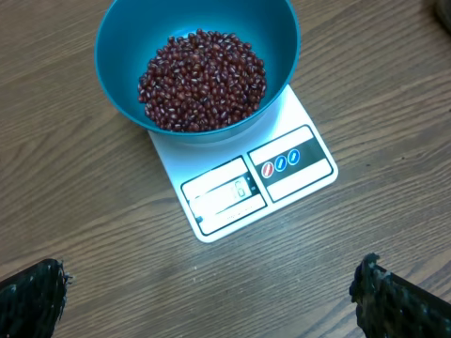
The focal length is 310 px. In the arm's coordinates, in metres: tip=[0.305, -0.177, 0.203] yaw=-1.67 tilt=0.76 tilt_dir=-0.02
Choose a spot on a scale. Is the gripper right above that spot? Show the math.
Scale: at (238, 176)
Going straight down, the gripper lands at: (227, 270)
Gap right in the image ≈ 0.011 m
Gap up in the image ≈ 0.087 m
Image right, in the arm's axes = (cos(yaw), sin(yaw)) = (cos(-1.67), sin(-1.67)) = (-0.099, -0.995)
Image up, in the arm's axes = (-sin(yaw), cos(yaw)) = (0.995, -0.099)
Move = gap right × image right + gap up × image up = 0.011 × (-0.099, -0.995) + 0.087 × (0.995, -0.099) = (0.085, -0.020) m
New position = tip + move = (0.305, -0.177) + (0.085, -0.020) = (0.390, -0.197) m
Distance to move = √(0.085² + (-0.020)²) = 0.087 m
Lined up (within 0.02 m)? 0.087 ≥ 0.02, so no
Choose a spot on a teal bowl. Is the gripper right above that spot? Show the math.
Teal bowl: at (140, 23)
Going straight down, the gripper lands at: (227, 270)
Gap right in the image ≈ -0.079 m
Gap up in the image ≈ 0.222 m
Image right, in the arm's axes = (cos(yaw), sin(yaw)) = (cos(-1.67), sin(-1.67)) = (-0.099, -0.995)
Image up, in the arm's axes = (-sin(yaw), cos(yaw)) = (0.995, -0.099)
Move = gap right × image right + gap up × image up = -0.079 × (-0.099, -0.995) + 0.222 × (0.995, -0.099) = (0.229, 0.057) m
New position = tip + move = (0.305, -0.177) + (0.229, 0.057) = (0.534, -0.120) m
Distance to move = √(0.229² + 0.057²) = 0.236 m
Lined up (within 0.02 m)? 0.236 ≥ 0.02, so no
